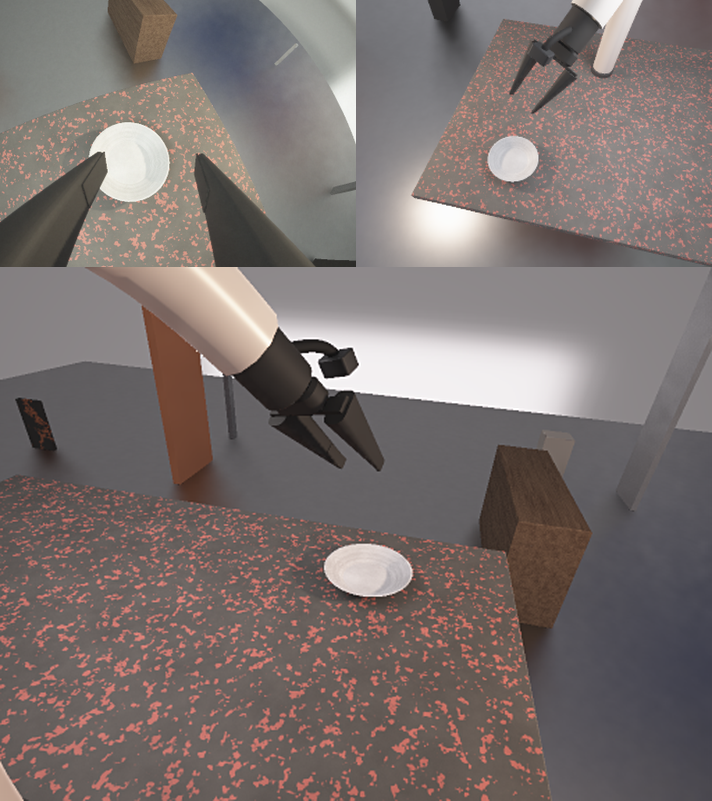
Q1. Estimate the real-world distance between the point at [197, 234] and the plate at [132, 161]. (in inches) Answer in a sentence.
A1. The straight-line distance between the point at [197, 234] and the plate at [132, 161] is 7.9 inches.

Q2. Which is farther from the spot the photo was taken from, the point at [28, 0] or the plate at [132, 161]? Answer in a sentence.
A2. Between the point at [28, 0] and the plate at [132, 161], the object deeper in the scene is the point at [28, 0].

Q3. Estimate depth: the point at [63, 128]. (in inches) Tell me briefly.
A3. The point at [63, 128] is at a depth of 12.2 inches.

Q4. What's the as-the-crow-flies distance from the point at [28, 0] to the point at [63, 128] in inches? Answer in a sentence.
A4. The point at [28, 0] and the point at [63, 128] are 103.5 inches apart.

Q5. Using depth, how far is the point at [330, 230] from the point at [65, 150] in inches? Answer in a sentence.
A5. Taking depth into account, the point at [330, 230] and the point at [65, 150] are 111.7 inches apart.

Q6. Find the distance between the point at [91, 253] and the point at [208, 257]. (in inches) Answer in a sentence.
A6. The actual distance between the point at [91, 253] and the point at [208, 257] is close to 9.3 inches.

